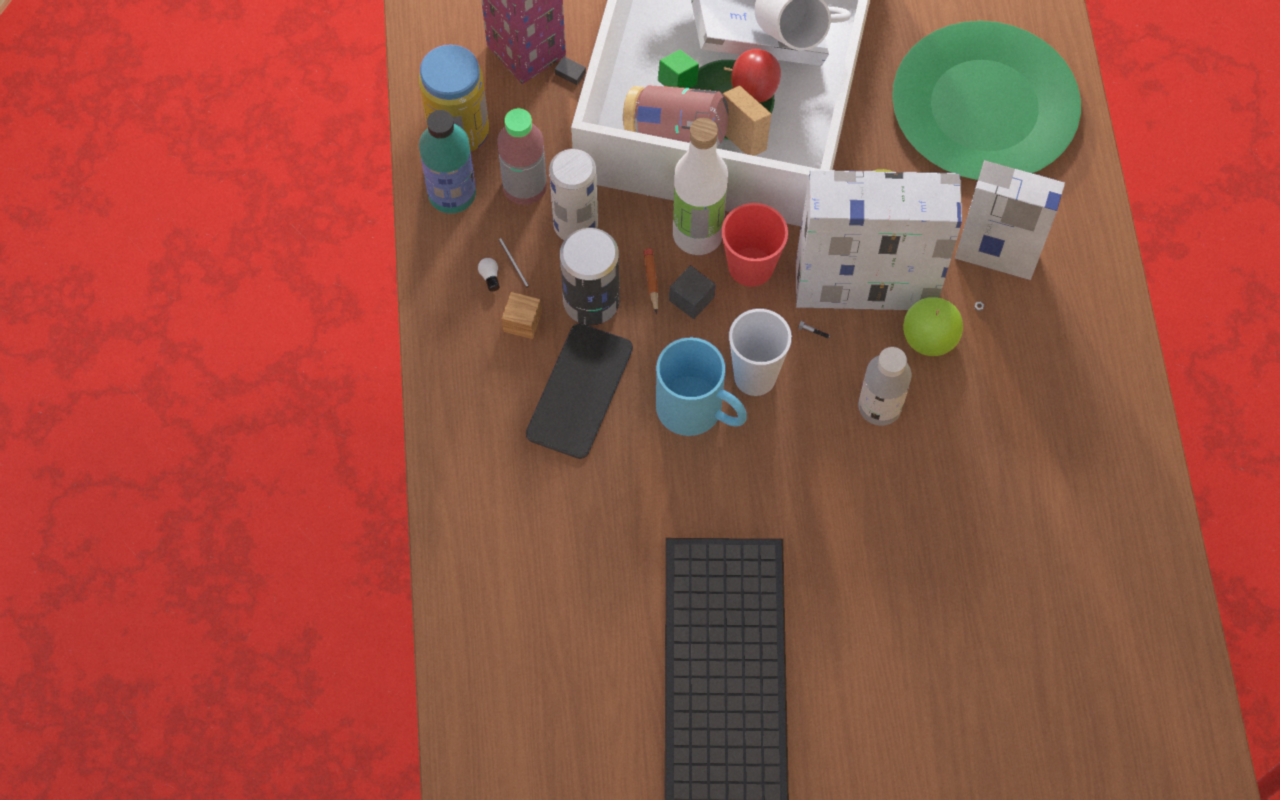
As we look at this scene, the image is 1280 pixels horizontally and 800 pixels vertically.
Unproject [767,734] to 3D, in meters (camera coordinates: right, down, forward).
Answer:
(0.135, 0.354, 2.118)

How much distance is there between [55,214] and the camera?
3437mm

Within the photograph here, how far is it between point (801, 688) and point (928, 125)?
72.5 cm

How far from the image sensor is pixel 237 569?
3.174 m

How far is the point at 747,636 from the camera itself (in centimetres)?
216.2

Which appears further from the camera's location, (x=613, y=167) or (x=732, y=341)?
(x=613, y=167)

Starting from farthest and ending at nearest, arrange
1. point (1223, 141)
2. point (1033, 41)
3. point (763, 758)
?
point (1223, 141) → point (1033, 41) → point (763, 758)

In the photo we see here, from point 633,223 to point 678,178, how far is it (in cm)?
15.4

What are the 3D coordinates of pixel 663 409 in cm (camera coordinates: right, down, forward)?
(2.6, 1.1, 224.5)

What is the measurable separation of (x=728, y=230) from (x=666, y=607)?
44.8 cm

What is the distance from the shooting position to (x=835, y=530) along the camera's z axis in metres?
2.230

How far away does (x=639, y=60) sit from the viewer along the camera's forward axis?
2481mm

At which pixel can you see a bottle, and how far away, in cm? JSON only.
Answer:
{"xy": [885, 387], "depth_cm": 219.9}

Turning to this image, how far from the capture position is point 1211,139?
3.499 meters

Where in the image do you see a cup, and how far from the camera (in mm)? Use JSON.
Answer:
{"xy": [753, 242], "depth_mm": 2364}

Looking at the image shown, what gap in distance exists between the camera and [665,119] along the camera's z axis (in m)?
2.330

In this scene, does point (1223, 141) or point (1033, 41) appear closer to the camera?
point (1033, 41)

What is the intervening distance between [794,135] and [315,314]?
119.1 centimetres

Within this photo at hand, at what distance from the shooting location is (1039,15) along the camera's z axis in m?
2.512
